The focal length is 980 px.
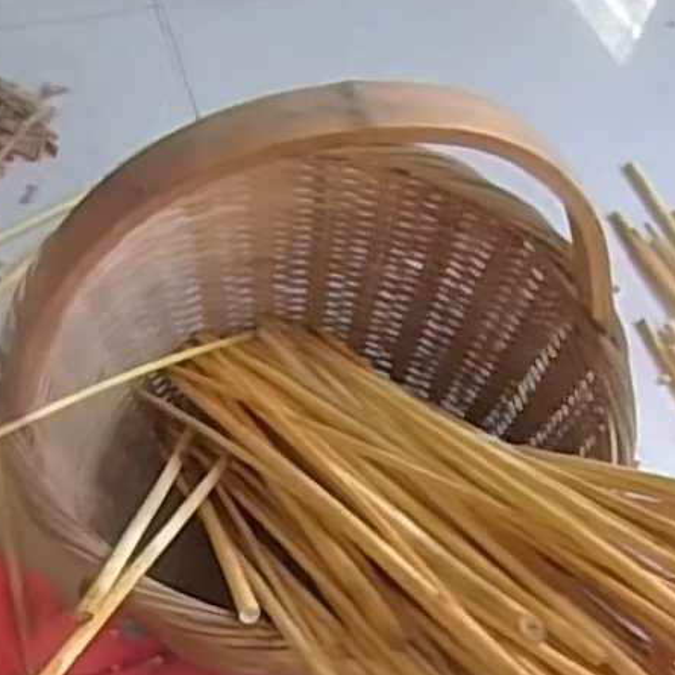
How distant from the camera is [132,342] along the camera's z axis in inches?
32.44

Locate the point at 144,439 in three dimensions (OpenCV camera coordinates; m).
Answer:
(-0.174, 0.091, 0.865)

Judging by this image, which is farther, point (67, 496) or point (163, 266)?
point (163, 266)

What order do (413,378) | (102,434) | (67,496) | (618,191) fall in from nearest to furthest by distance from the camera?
(67,496), (102,434), (413,378), (618,191)

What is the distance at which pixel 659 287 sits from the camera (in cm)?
105.1

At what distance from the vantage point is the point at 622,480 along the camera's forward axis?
0.57 m

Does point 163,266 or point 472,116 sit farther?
point 163,266

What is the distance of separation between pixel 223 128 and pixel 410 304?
14.96 inches

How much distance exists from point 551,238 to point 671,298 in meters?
0.36

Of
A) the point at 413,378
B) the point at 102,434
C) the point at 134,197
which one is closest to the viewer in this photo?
the point at 134,197

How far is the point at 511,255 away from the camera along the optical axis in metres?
0.77

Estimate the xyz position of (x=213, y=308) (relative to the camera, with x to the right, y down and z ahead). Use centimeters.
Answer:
(-11.0, -2.5, 85.6)

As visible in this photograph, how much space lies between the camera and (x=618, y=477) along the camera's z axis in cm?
58.0

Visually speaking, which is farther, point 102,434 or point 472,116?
point 102,434

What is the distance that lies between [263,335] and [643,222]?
1.591ft

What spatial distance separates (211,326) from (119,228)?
36.5 cm

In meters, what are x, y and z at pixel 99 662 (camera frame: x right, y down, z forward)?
(-0.183, 0.250, 0.723)

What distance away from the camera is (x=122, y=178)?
1.674ft

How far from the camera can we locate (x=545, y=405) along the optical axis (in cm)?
74.6

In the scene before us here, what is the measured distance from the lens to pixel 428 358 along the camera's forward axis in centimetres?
86.8

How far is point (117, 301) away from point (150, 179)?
303mm

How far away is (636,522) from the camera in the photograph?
50.9 cm

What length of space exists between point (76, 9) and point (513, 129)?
2.963ft
